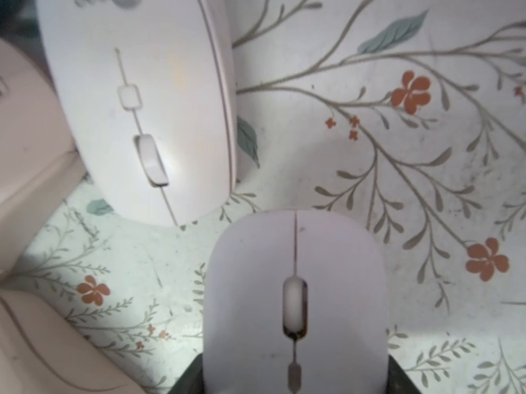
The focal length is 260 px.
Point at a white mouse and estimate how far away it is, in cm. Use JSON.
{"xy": [139, 53], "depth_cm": 8.2}
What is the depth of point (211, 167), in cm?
9.7
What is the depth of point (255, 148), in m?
0.115
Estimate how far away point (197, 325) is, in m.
0.126
